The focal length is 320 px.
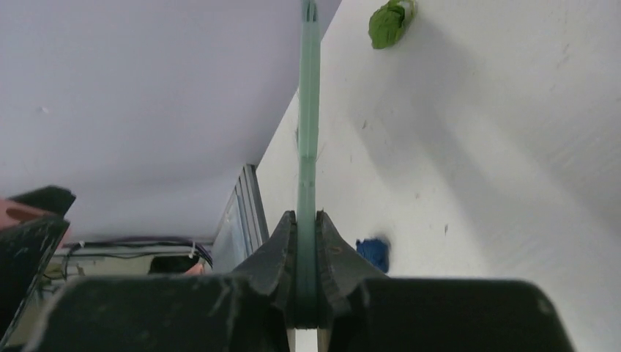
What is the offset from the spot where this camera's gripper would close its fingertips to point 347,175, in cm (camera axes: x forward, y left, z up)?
(17.2, -4.1, 1.8)

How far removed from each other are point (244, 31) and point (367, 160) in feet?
0.851

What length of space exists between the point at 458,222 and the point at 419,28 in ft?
0.518

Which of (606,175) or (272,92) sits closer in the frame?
(606,175)

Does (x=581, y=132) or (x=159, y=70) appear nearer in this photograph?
(x=581, y=132)

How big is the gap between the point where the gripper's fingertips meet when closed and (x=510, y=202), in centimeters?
12.3

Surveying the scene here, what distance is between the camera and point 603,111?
0.485ft

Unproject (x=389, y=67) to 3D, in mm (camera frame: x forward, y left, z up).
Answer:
(282, -73, 97)

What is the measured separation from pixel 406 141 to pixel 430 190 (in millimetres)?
48

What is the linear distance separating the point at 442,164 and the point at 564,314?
0.358 feet

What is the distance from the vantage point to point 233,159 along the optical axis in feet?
1.967

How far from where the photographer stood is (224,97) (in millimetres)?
489

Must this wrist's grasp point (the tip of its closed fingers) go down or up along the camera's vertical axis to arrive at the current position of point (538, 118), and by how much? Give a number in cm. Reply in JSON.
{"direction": "up", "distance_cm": 4.9}

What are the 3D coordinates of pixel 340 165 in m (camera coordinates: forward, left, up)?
(0.335, -0.034, 0.011)

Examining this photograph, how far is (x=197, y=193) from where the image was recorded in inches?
25.49

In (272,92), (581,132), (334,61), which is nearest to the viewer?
(581,132)

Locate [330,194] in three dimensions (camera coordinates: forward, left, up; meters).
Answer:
(0.344, -0.024, -0.021)

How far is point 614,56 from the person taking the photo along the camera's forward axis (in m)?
0.146

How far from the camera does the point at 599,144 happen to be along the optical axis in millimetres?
148

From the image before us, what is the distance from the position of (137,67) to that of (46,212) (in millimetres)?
286

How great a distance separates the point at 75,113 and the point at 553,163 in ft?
1.801

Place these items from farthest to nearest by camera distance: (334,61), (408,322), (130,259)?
(130,259), (334,61), (408,322)

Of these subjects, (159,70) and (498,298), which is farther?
(159,70)

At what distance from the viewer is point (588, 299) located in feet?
0.479

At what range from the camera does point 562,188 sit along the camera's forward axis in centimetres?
15.9

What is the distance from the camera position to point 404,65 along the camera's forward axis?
0.265 metres

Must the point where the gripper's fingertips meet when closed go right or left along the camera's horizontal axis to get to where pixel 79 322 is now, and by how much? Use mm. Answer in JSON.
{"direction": "left", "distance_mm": 21}
